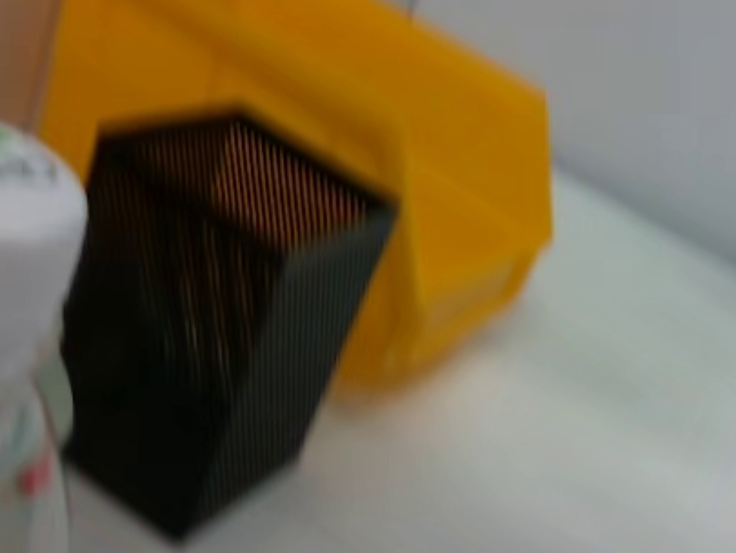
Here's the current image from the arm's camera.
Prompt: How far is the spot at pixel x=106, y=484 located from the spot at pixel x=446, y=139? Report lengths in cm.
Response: 25.3

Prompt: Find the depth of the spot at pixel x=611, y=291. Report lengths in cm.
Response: 67.4

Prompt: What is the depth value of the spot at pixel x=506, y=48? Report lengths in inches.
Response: 34.0

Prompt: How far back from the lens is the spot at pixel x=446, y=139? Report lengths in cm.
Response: 53.8

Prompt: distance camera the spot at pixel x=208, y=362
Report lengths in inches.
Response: 12.9

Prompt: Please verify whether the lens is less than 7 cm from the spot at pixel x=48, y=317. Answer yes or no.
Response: No.

